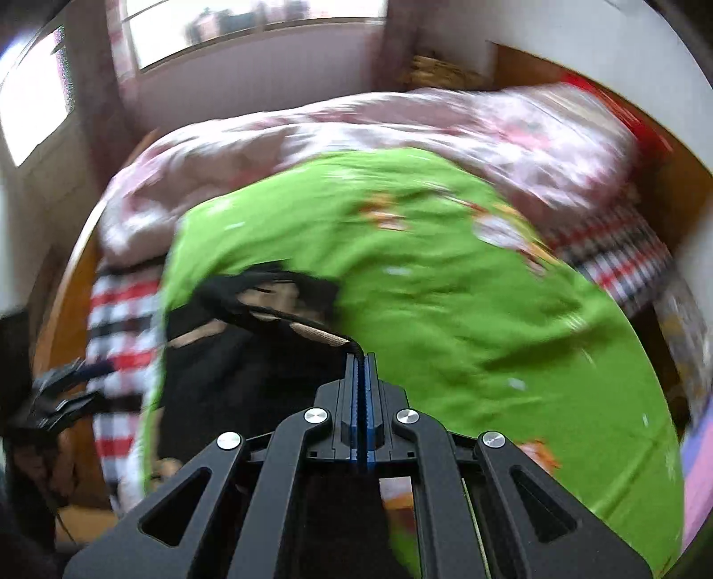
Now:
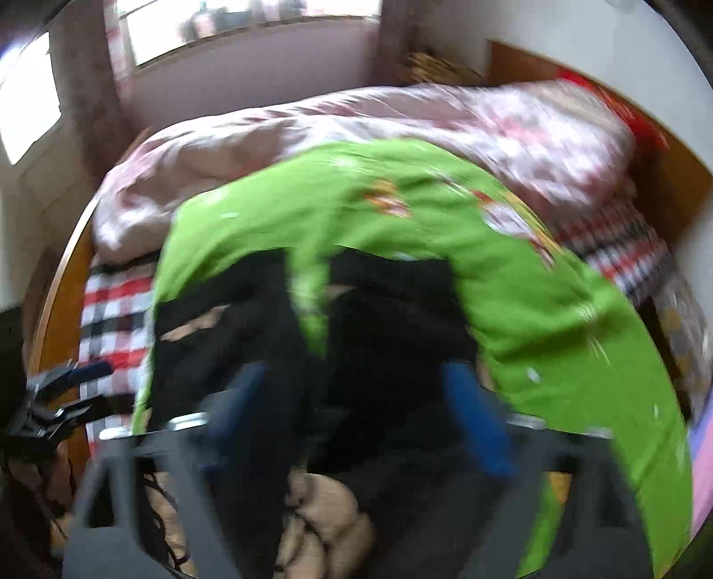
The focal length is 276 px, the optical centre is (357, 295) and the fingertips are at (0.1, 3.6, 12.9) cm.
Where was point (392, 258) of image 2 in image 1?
[385, 271]
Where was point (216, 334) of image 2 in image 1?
[222, 340]
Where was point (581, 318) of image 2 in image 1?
[568, 328]
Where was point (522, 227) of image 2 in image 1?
[515, 239]
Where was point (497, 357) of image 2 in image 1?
[480, 366]
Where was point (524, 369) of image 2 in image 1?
[507, 378]
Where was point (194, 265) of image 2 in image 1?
[202, 273]
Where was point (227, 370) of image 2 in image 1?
[231, 375]
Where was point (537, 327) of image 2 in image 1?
[523, 337]
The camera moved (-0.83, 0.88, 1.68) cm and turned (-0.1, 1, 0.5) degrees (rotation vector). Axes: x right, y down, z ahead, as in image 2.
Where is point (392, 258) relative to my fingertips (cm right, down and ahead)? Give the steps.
Match in image 1: (385, 271)
Lens distortion: small
With the camera's turn undone = (385, 271) rotated by (0.1, -1, -0.5) degrees = (380, 270)
Shift in x = 380 - 392 = -12 px
Pixels from centre = 380 - 357 = 23 px
Depth = (focal length * move right - pixels from centre * move ahead) / shift = (276 * (-0.83) - 23 * 1.68) / (-12) = (-229.08 - 38.64) / (-12) = -267.72 / (-12) = 22.3 cm
Right of the camera = (x - centre x) * depth / focal length = (392 - 357) * 22.3 / 276 = 2.8 cm
Down from the camera = (y - centre y) * depth / focal length = (258 - 295) * 22.3 / 276 = -3.0 cm
From the fingertips = (right, down, depth) - fingertips = (2.8, -3.0, 22.3) - (0.1, 3.6, 12.9) = (2.7, -6.6, 9.4) cm
Between the fingers? no
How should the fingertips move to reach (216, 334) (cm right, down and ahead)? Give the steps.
Match in image 1: (222, 340)
Lens distortion: too large to triangulate
Depth by eye ≈ 19.3 cm
Right of the camera ≈ -11.0 cm
Down from the camera ≈ 3.1 cm
From the fingertips = (right, down, depth) - fingertips = (-11.0, 3.1, 19.3) - (0.1, 3.6, 12.9) = (-11.1, -0.5, 6.4) cm
Between the fingers? no
